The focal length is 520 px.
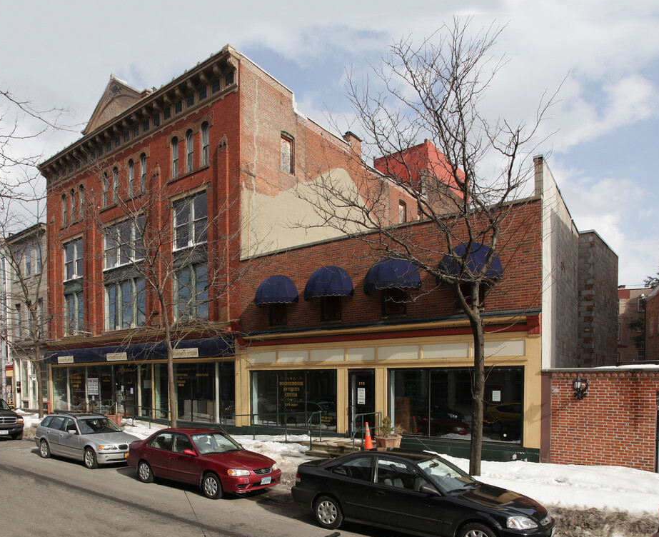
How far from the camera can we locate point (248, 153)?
70.5 feet

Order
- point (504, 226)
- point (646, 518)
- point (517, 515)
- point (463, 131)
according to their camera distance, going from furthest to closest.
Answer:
point (504, 226), point (463, 131), point (646, 518), point (517, 515)

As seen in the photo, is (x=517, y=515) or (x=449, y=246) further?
(x=449, y=246)

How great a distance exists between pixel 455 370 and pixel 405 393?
6.04ft

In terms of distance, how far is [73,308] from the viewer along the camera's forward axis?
31268 mm

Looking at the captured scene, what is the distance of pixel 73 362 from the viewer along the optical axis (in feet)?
96.9

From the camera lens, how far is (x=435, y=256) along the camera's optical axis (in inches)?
598

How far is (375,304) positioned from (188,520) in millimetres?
8871

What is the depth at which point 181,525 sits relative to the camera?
9058 mm

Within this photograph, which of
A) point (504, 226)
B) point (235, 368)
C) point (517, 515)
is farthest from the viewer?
point (235, 368)

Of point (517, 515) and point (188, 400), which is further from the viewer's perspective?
point (188, 400)

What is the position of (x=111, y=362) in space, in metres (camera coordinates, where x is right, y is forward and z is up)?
(-11.43, 27.18, -4.92)

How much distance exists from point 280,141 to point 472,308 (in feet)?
48.0

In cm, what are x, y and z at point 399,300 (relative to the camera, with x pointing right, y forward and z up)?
(215, 1597, -97)

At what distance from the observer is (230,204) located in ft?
68.8

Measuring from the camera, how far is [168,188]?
24.0 metres

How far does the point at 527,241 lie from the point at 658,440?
217 inches

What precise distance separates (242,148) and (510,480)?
15.6 metres

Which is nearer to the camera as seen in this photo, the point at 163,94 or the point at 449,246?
the point at 449,246

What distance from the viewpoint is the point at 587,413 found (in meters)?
12.7

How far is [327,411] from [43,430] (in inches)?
358

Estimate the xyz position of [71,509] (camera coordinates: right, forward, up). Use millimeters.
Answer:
(-4954, 9988, -4629)

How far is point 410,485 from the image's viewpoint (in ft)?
27.6
